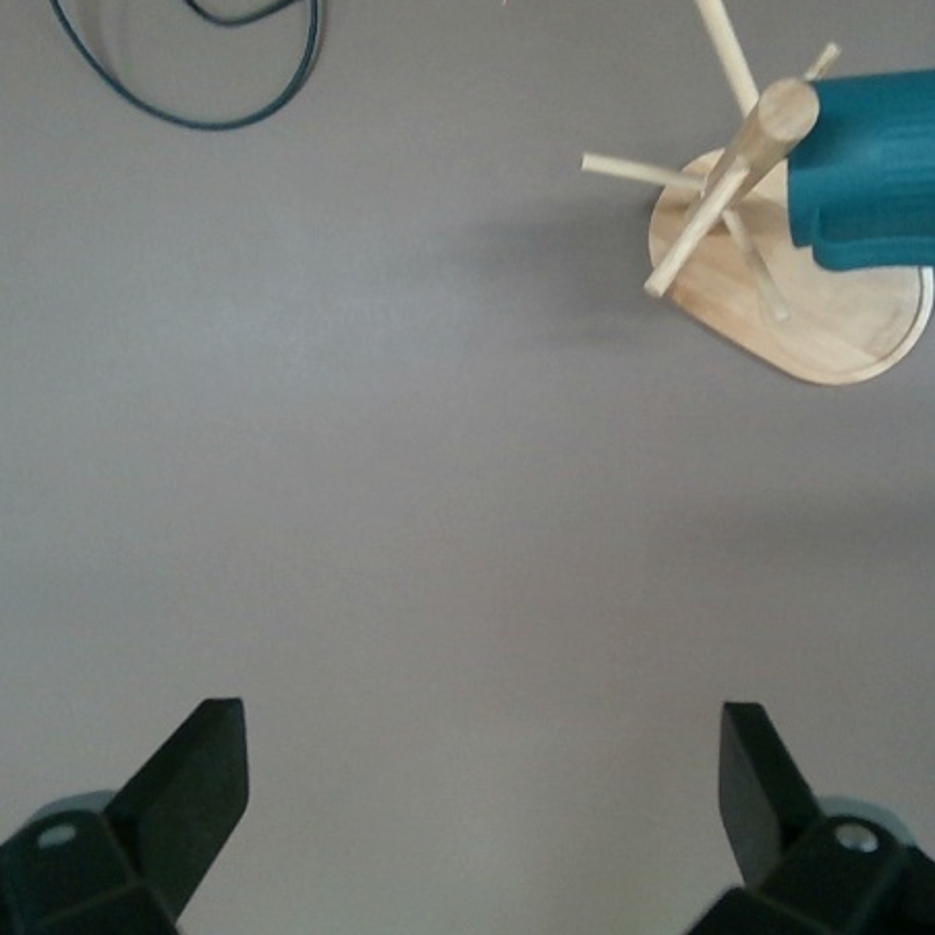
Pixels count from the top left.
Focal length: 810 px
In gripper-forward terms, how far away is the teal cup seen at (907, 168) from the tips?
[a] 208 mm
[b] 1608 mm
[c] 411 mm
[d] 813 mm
[a]
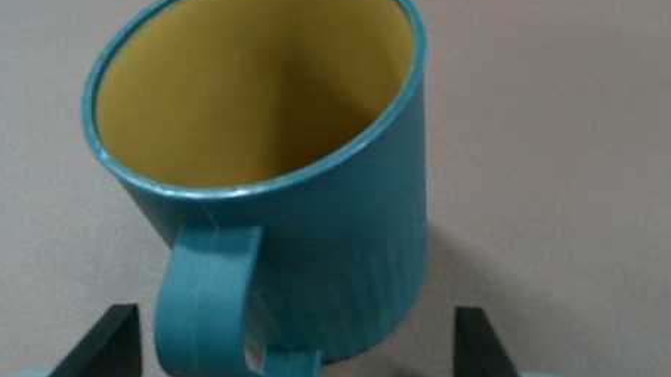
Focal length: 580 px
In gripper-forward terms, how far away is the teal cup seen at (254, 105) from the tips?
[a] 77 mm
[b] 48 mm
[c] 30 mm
[c]
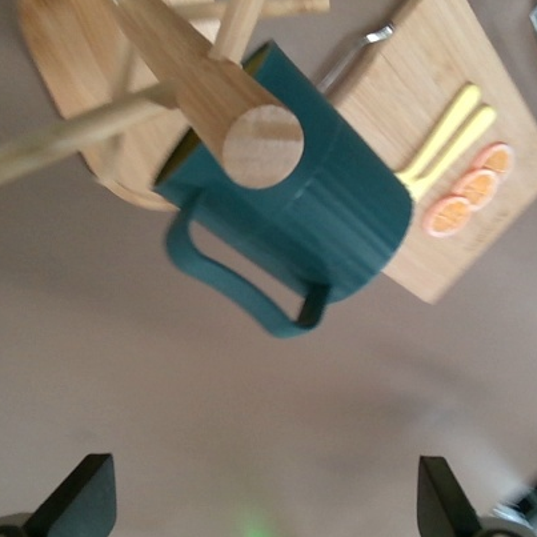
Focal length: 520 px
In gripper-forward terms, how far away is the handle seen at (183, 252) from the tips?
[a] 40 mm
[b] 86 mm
[a]
